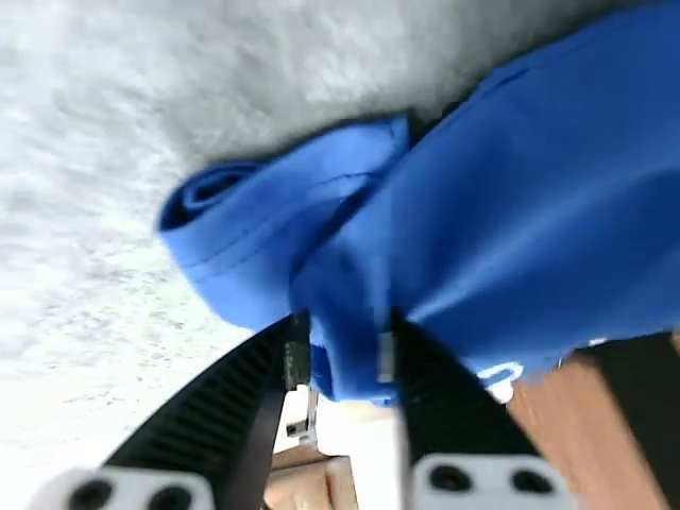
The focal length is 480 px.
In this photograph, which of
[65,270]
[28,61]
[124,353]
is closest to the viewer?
[28,61]

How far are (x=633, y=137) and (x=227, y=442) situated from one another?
113mm

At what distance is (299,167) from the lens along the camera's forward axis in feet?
0.406

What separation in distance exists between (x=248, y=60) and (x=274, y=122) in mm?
18

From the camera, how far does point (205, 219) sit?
0.126 meters

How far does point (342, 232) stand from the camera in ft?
0.429

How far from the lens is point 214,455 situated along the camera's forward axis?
0.275 feet

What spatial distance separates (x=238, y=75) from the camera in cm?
11.0

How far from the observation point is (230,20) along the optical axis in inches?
3.93

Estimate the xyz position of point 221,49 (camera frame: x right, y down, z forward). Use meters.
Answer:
(-0.022, -0.043, 0.104)

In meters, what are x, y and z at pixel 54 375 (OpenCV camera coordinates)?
(-0.107, 0.049, 0.191)

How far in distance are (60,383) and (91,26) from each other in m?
0.154

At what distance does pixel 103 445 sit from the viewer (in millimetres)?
253

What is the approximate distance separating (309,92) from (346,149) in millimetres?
17

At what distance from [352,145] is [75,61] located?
0.210ft

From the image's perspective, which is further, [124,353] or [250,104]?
[124,353]

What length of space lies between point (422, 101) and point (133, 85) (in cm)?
7.0

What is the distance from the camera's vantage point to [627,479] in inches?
11.74

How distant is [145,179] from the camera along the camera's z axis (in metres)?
0.127

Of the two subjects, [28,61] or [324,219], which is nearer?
[28,61]

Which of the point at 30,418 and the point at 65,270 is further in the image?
the point at 30,418

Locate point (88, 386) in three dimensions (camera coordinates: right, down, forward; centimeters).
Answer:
(-9.9, 5.7, 20.3)

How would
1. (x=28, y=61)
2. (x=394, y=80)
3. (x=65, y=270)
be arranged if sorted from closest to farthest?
(x=28, y=61), (x=394, y=80), (x=65, y=270)
